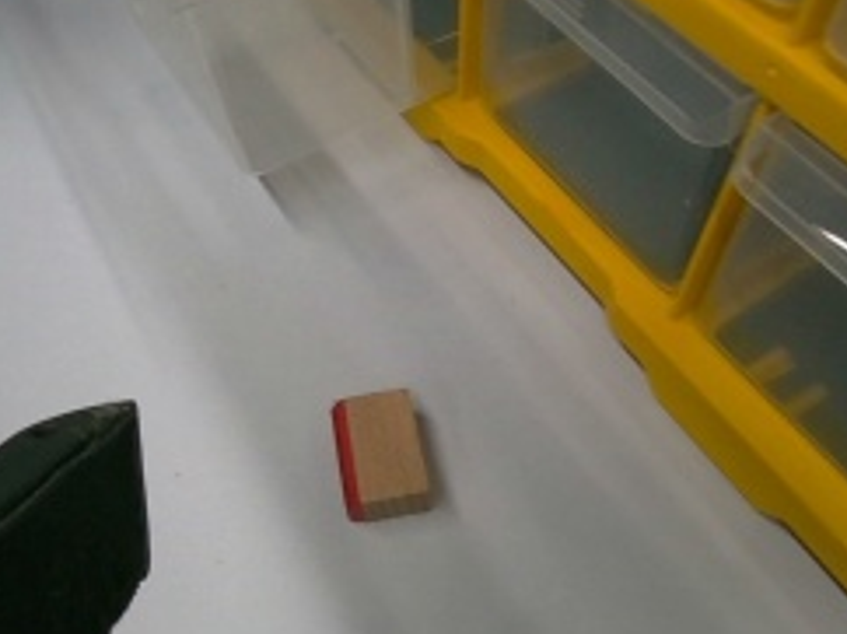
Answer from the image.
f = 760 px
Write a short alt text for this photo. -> Small wooden block near a yellow drawer organizer
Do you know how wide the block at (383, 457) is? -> ~2.6 centimetres
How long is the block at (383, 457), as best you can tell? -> ~3.8 centimetres
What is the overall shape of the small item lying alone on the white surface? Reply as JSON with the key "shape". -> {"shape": "rectangular block"}
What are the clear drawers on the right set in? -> A yellow frame
